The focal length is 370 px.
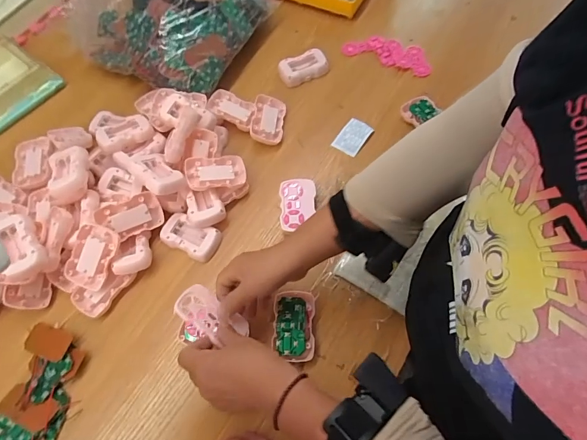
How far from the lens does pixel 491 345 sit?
204mm

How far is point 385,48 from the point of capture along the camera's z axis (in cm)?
73.9

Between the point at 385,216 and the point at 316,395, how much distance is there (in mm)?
185

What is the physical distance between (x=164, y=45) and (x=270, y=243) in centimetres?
39.9

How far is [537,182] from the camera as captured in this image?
20.1 centimetres

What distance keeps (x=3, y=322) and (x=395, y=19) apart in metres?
0.917

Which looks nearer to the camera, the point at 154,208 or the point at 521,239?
the point at 521,239

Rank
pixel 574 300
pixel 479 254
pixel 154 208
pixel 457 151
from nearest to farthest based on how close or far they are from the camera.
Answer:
pixel 574 300 < pixel 479 254 < pixel 457 151 < pixel 154 208

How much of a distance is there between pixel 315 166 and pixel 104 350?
1.410ft

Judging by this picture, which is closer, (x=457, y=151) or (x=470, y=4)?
(x=457, y=151)

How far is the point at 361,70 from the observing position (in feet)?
2.414

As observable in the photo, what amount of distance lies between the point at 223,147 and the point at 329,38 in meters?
0.350

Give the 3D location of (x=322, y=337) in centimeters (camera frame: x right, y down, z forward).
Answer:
(3.9, 16.2, 50.9)

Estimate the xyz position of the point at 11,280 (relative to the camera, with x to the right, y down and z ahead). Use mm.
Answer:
(-381, 82, 499)

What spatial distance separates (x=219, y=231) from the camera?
586 mm

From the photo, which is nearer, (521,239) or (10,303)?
(521,239)

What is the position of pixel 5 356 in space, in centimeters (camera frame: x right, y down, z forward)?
(-41.8, 19.8, 53.5)

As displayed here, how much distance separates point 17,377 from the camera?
1.702 feet

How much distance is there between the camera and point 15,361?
529mm

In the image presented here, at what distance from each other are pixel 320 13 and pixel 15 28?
0.687m

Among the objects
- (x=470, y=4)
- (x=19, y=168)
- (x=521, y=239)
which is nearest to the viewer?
(x=521, y=239)

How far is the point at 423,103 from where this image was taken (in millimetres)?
655

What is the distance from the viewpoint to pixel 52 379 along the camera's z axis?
19.67 inches
